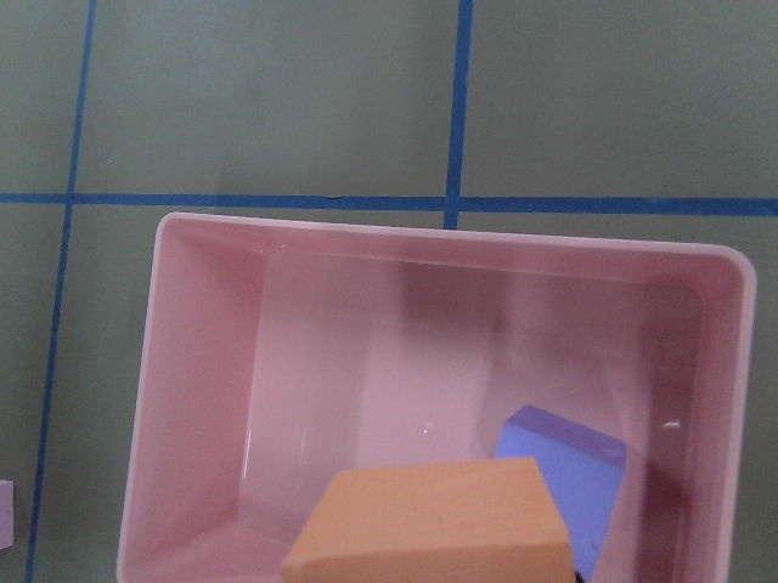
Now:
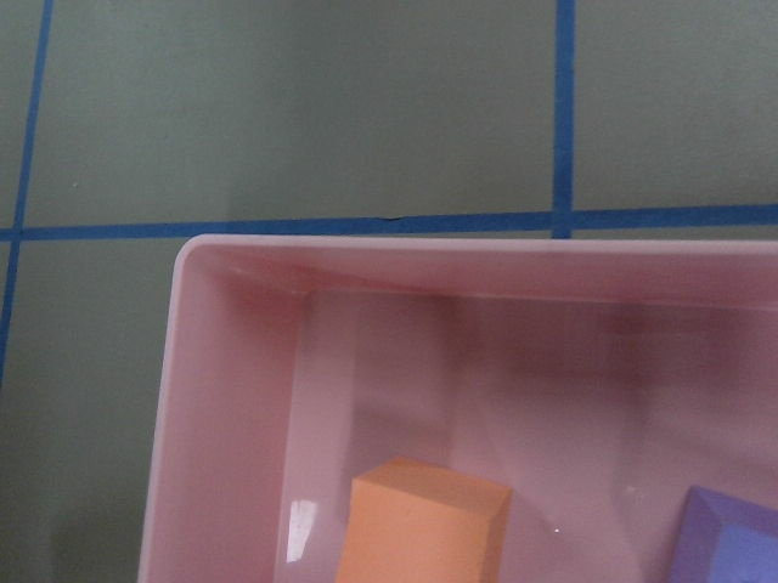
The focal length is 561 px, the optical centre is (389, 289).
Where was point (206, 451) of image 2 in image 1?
[186, 364]
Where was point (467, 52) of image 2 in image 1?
[393, 65]
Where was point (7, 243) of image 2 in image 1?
[63, 205]
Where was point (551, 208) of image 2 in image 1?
[445, 194]
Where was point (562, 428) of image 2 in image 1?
[441, 360]
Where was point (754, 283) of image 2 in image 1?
[543, 260]
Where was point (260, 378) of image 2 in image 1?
[232, 315]
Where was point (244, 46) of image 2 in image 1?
[232, 53]
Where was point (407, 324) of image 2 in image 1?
[341, 280]
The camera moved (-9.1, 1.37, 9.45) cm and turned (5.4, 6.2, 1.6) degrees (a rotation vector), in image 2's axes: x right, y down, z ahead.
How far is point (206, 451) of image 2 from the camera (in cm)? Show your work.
Match in image 1: (186, 364)
Lens distortion: small
Without the rotation = (186, 364) rotated by (-5.4, -6.2, -1.6) degrees = (113, 431)
Parallax in x = 113 - 206 = -93 px
Pixels from centre = 113 - 389 = -276 px
Depth = (focal length * move right - pixels from centre * move ahead) / parallax = (561 * (-9.1) - (-276) * 9.45) / (-93) = (-5105.1 - (-2608.2)) / (-93) = -2496.9 / (-93) = 26.8 cm
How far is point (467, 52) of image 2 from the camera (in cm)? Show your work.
Match in image 1: (393, 65)
Lens distortion: small
Without the rotation = (393, 65) rotated by (-5.4, -6.2, -1.6) degrees = (328, 124)
Parallax in x = 328 - 467 = -139 px
Pixels from centre = 328 - 389 = -61 px
Depth = (focal length * move right - pixels from centre * move ahead) / parallax = (561 * (-9.1) - (-61) * 9.45) / (-139) = (-5105.1 - (-576.45)) / (-139) = -4528.65 / (-139) = 32.6 cm
